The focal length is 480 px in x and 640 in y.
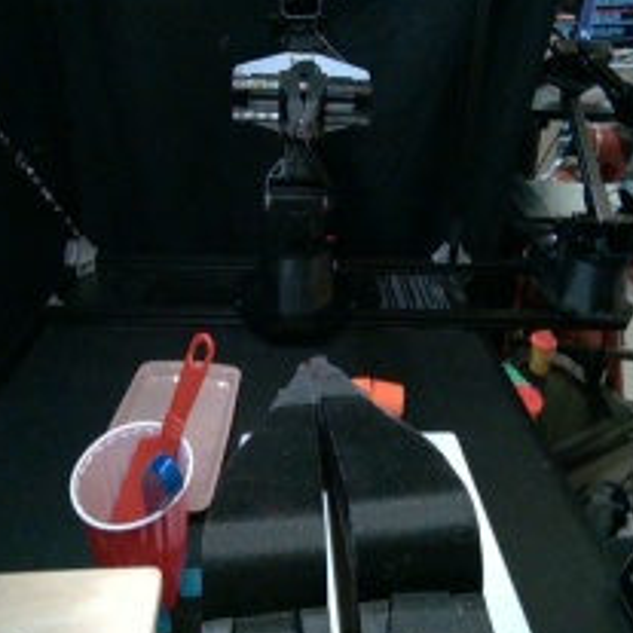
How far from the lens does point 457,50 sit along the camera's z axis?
2.527 ft

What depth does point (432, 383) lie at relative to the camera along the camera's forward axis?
1.929 ft

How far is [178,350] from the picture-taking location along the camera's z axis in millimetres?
612

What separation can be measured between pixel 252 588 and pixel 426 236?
0.850 m

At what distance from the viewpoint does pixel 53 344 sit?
0.614 metres

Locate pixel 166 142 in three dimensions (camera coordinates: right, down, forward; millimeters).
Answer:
(-265, -231, 838)

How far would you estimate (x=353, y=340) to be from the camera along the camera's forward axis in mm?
640

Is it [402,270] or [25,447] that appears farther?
[402,270]

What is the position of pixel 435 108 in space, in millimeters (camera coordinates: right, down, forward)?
(199, -260, 801)

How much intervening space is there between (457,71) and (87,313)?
636mm

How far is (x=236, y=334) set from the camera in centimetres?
64.3

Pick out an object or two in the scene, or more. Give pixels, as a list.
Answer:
- cutting board [509, 603]
- red cup [136, 545]

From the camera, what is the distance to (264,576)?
0.070 metres

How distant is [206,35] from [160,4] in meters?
0.081

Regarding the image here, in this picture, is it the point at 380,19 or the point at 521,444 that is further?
the point at 380,19

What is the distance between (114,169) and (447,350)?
0.621 meters

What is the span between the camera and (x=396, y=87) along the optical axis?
0.798m

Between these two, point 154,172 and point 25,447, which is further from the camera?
point 154,172
